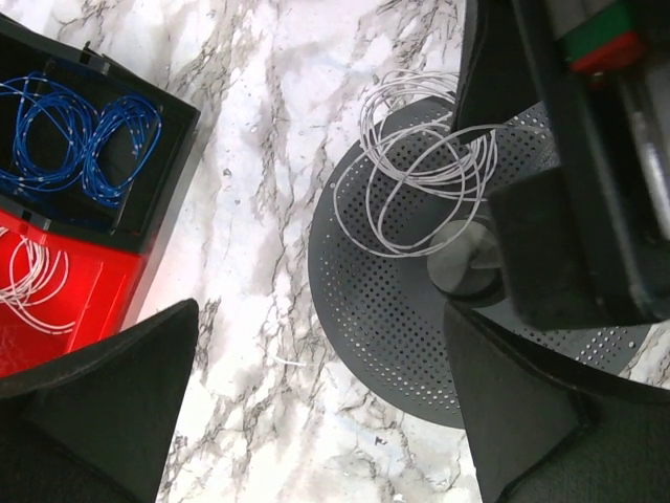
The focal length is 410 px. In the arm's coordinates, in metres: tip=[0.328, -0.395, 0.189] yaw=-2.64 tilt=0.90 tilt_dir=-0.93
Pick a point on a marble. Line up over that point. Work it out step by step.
Marble: at (277, 424)
Spot straight below the gripper: (357, 290)
Error right in the image ~ -0.075 m
Error up in the image ~ -0.114 m
Image right, in the arm's axes = (cos(yaw), sin(yaw)) = (cos(-2.64), sin(-2.64)) = (-0.877, -0.481)
Image up, in the arm's axes = (-sin(yaw), cos(yaw)) = (0.481, -0.877)
Move = error right * image right + error up * image up = -0.075 * (-0.877, -0.481) + (-0.114) * (0.481, -0.877) = (0.011, 0.136) m
New position = tip + move = (0.328, -0.395) + (0.011, 0.136) = (0.339, -0.259) m
Length of the move = sqrt(0.011**2 + 0.136**2) = 0.136 m
Lined up already (within 0.02 m)? 0.136 >= 0.02, so no
